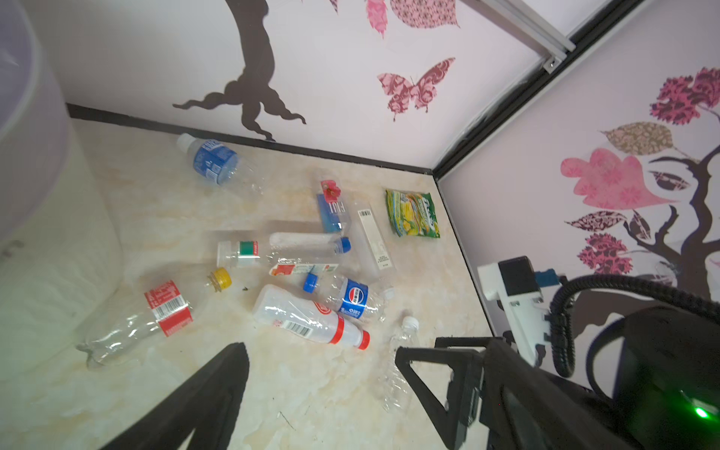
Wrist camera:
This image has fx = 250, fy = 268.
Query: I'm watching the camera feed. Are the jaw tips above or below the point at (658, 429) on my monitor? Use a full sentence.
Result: In the image, the jaw tips are above the point at (658, 429).
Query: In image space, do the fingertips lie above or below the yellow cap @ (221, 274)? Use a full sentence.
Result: The fingertips appear below the yellow cap @ (221, 274) in the picture.
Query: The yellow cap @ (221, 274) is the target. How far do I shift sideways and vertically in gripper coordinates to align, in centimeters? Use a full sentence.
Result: In the end effector's frame, pointing the fingers straight at the yellow cap @ (221, 274) calls for a shift of 20.9 centimeters to the left and 15.5 centimeters down.
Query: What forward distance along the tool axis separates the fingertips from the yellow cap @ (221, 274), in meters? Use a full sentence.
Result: For the fingertips to be even with the yellow cap @ (221, 274), the arm must advance 0.239 meters.
